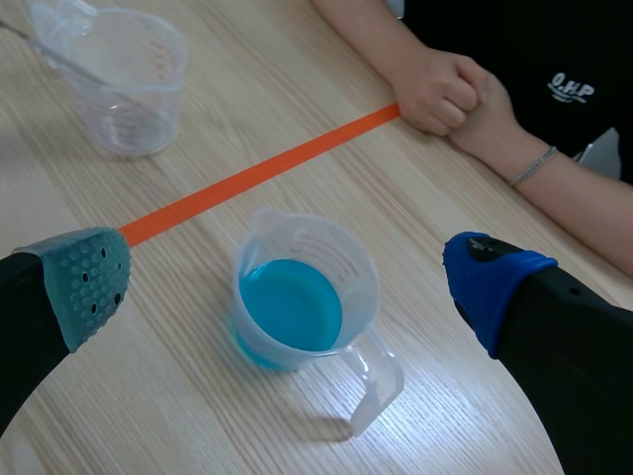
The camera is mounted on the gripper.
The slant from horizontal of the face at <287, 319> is 7°.
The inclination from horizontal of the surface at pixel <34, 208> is 0°.
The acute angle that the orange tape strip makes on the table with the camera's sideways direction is 42°.
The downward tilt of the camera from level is 55°.
